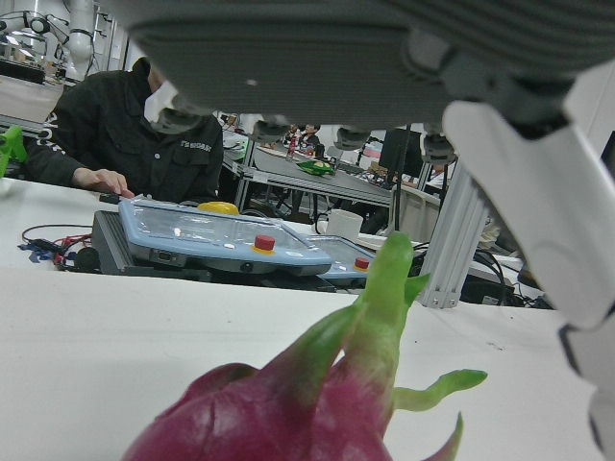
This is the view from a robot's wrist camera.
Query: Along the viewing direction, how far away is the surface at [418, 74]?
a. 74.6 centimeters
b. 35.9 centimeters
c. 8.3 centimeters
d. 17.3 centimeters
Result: c.
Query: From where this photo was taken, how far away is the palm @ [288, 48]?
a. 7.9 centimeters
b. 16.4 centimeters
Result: a.
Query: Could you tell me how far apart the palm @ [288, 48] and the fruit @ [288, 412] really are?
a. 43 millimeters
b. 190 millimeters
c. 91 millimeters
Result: c.
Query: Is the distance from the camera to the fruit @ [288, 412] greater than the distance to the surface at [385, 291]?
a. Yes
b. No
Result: b.
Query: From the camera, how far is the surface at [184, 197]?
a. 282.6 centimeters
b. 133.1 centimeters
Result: b.
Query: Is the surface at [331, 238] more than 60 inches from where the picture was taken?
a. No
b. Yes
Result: a.
